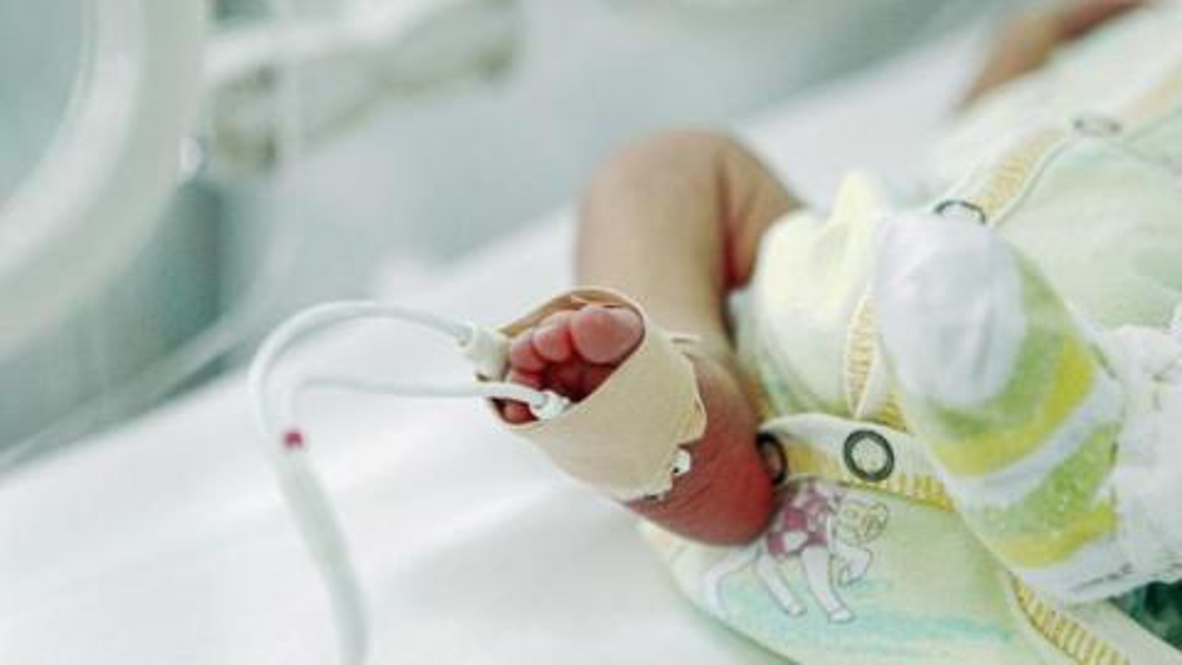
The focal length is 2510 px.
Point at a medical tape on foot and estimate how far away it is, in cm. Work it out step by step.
Position in the image: (621, 410)
Edge pixels: (599, 289), (639, 498)
Span in the image = sqrt((639 - 599)^2 + (498 - 289)^2) = 213 px
Real span: about 3.8 cm
Distance = focal length * real span / span in the image = 2510 * 3.8 / 213 = 44.8 cm
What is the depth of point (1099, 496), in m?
0.425
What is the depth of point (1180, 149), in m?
0.554
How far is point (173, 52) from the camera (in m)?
0.531
